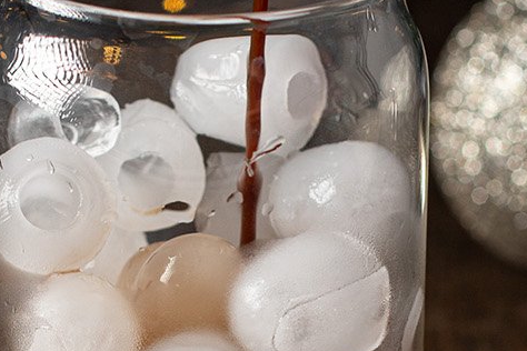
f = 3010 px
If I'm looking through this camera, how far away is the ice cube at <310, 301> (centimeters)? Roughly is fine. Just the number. 48
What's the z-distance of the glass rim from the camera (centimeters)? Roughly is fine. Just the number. 50
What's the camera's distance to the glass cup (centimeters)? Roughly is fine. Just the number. 48
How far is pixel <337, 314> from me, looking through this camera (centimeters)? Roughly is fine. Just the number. 48
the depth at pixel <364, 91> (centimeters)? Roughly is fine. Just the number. 50
